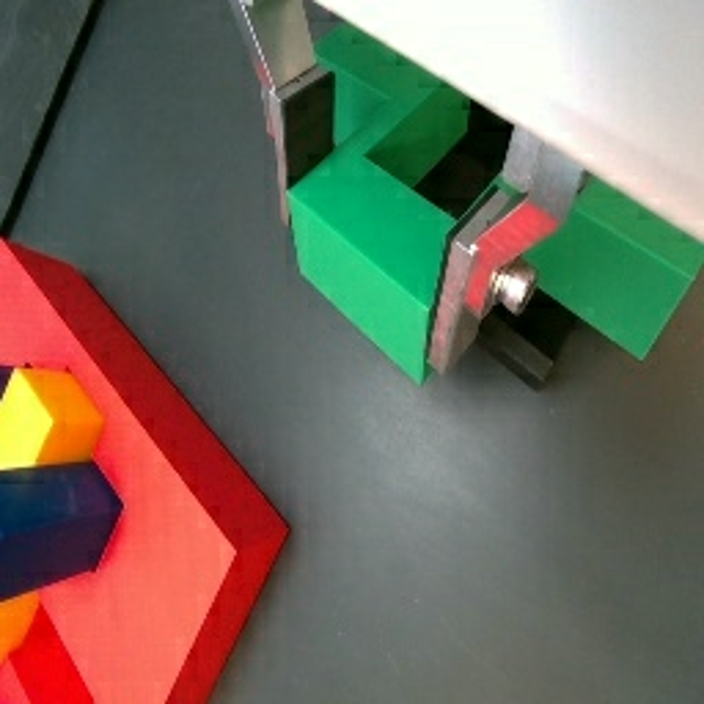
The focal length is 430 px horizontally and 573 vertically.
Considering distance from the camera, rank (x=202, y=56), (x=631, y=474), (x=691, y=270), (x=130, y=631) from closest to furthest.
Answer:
(x=691, y=270) → (x=631, y=474) → (x=130, y=631) → (x=202, y=56)

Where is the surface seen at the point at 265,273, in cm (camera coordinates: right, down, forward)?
(-4.8, -3.7, 26.4)

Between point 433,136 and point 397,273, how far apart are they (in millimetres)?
83

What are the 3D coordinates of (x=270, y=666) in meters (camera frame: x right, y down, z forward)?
(-0.041, 0.130, 0.238)

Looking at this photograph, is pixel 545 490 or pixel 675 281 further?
pixel 545 490

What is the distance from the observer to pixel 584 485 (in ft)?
0.628

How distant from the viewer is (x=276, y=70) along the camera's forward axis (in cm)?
14.3

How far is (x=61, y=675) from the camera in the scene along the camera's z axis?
0.250 meters

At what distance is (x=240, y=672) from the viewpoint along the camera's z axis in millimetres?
245

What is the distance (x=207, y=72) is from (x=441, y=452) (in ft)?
0.809

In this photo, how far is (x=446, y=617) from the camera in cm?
20.8

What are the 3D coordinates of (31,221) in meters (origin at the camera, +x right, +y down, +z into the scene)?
(-0.259, -0.083, 0.354)

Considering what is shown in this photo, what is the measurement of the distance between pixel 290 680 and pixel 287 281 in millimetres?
168

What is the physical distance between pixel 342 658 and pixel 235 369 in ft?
0.449

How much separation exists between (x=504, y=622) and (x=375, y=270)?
0.142 meters

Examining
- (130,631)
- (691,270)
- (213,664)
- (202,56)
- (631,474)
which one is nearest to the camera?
(691,270)

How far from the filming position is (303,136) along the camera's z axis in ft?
0.513

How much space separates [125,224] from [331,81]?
22.2cm

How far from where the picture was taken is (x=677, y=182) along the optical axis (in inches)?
2.31

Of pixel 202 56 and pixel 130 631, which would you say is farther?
pixel 202 56

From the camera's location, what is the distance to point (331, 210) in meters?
0.155

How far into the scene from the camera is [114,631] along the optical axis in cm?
21.4

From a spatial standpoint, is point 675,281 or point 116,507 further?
point 116,507
